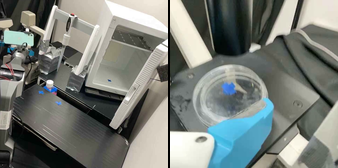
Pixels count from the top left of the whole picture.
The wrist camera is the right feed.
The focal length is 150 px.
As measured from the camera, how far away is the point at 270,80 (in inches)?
10.33

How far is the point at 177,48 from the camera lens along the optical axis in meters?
0.90

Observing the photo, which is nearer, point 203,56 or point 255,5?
point 203,56

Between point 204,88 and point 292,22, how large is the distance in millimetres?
897

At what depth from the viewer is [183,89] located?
238mm

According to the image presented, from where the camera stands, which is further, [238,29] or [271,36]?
[271,36]

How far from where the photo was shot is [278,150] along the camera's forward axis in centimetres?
18.8

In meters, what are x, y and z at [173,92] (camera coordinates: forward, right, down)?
(0.233, -0.123, 0.013)

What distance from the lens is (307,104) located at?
0.23 meters

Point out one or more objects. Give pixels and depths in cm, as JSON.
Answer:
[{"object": "black plate", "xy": [286, 89], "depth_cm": 24.7}, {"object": "black cylinder", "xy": [230, 28], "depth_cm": 15.4}]

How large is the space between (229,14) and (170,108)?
16.0cm

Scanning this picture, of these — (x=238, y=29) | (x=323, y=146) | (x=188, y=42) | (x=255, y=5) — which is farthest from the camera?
(x=255, y=5)

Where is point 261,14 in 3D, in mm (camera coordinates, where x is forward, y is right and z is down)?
(1141, 58, -514)

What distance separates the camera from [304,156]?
0.14m

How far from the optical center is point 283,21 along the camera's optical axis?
1085 millimetres

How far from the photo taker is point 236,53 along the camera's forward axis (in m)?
0.17

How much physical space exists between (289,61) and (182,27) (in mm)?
429

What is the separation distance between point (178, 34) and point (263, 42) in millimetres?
1096
